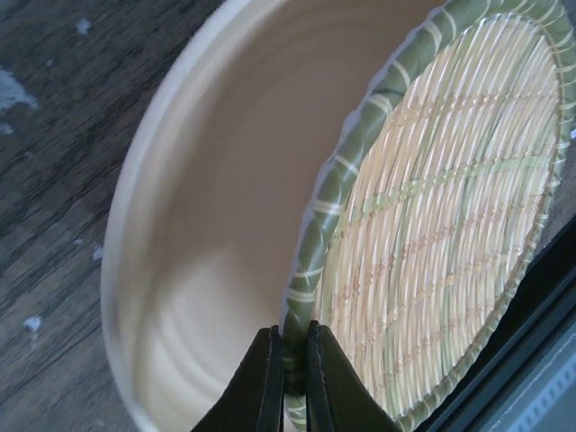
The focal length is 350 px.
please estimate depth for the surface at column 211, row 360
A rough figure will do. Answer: 143 millimeters.
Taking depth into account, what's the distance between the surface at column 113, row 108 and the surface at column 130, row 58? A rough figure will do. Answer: 17 millimeters.
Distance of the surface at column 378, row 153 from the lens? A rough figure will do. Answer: 123 millimeters.
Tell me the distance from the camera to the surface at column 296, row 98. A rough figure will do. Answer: 131 millimeters.
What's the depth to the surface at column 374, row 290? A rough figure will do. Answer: 146 millimeters.
